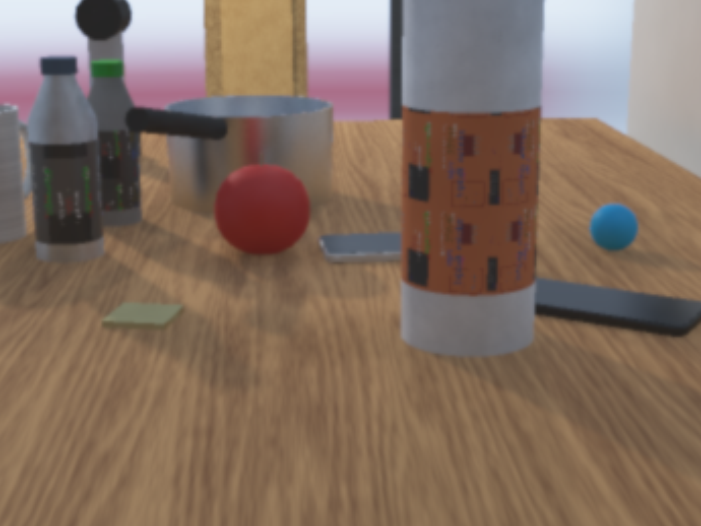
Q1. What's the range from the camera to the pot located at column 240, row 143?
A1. Around 1178 mm

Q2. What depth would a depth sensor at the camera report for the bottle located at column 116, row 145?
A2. Around 1133 mm

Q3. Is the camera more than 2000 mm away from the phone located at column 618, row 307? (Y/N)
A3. N

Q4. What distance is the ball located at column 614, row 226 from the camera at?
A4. Around 1030 mm

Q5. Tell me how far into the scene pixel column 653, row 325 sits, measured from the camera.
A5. Around 831 mm

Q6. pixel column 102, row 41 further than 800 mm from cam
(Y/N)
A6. Y

